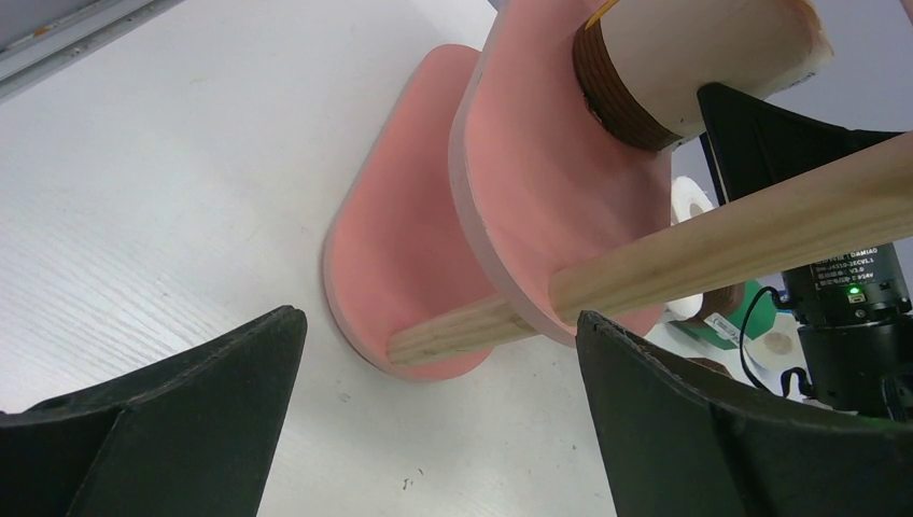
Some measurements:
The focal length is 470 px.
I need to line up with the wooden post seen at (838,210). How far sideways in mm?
Close to 124 millimeters to the right.
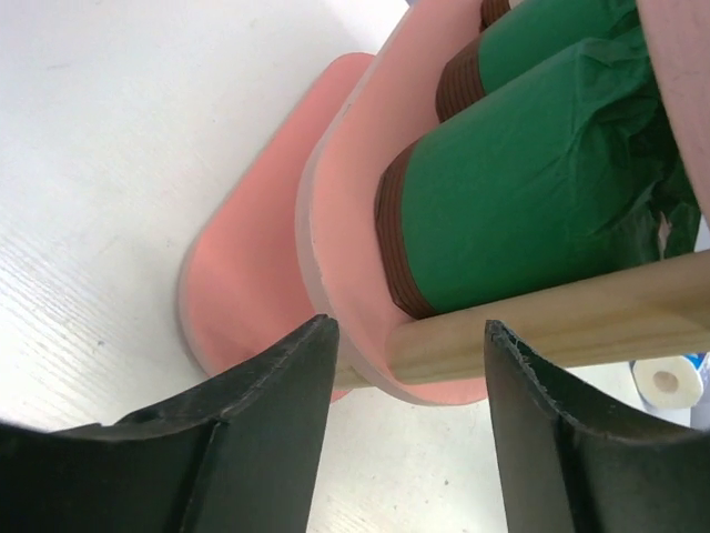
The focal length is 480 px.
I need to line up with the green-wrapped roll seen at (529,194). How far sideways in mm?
Close to 42 millimeters to the right.
